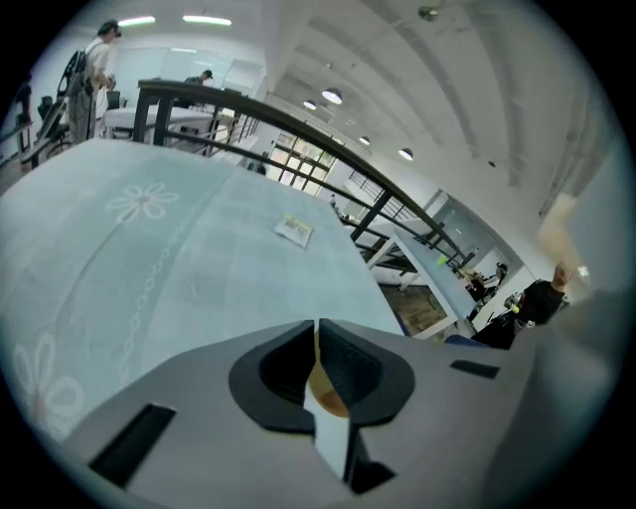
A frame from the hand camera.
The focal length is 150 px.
The depth offset of point (x=297, y=129) relative to point (x=213, y=334) is 44.3 cm.
Point (x=214, y=303) lies at roughly 16.4 cm from the camera.
The actual distance between point (x=213, y=334) and point (x=297, y=129) is close to 78.7 cm.
A straight line from point (x=227, y=242) to point (x=320, y=277) would be 19.0 cm long.
The photo places point (x=254, y=164) at a depth of 586.5 cm.
The vector from point (x=254, y=164) to point (x=214, y=303) has a length of 732.6 cm.
